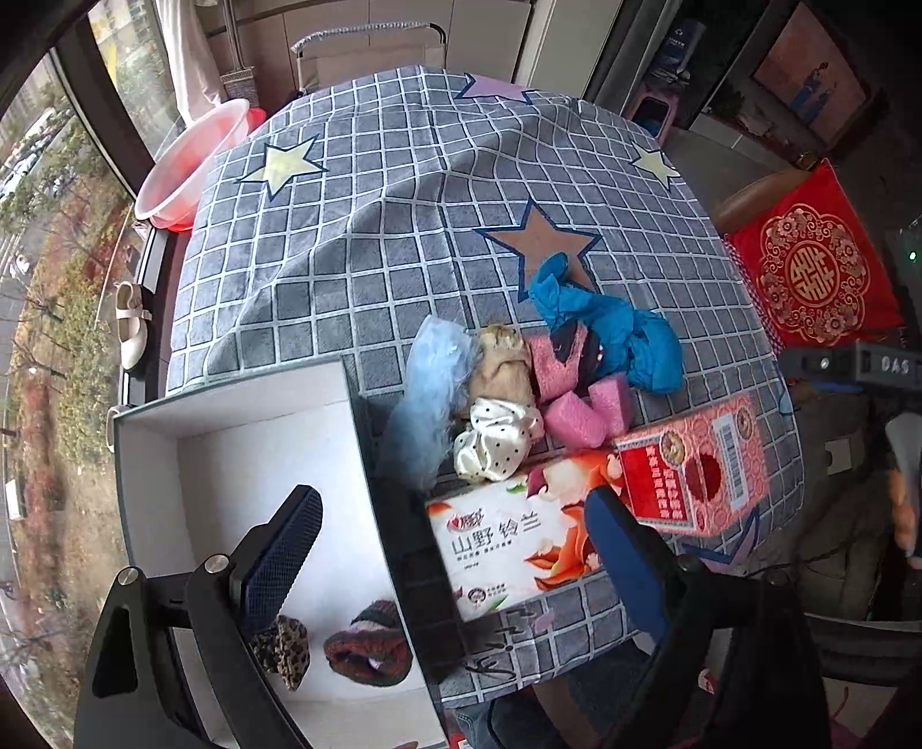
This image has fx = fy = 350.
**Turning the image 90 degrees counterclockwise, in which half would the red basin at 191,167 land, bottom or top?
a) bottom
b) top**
a

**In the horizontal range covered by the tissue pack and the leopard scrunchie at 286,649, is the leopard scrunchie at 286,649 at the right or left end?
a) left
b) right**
a

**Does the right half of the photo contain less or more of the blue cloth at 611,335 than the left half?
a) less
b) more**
b

